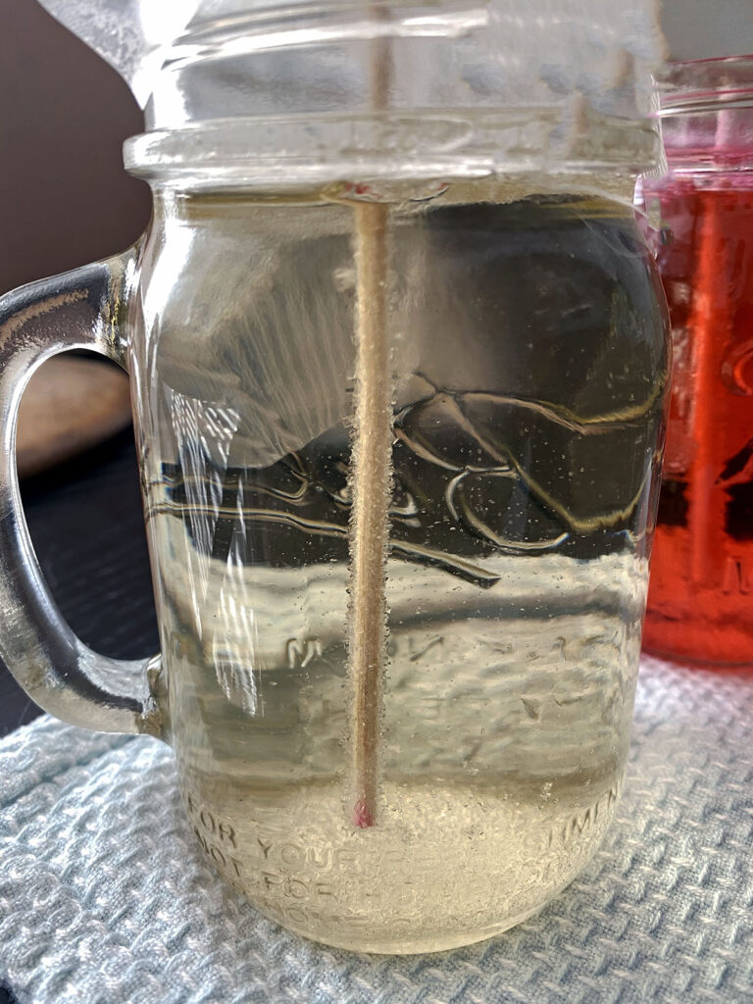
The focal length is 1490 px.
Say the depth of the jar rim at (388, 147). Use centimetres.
approximately 20.8 centimetres

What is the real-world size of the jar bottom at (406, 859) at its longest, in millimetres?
approximately 61 millimetres

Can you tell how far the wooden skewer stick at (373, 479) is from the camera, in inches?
approximately 8.8 inches

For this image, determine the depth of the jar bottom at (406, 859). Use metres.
approximately 0.236 metres

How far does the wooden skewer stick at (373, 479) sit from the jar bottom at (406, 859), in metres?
approximately 0.061 metres

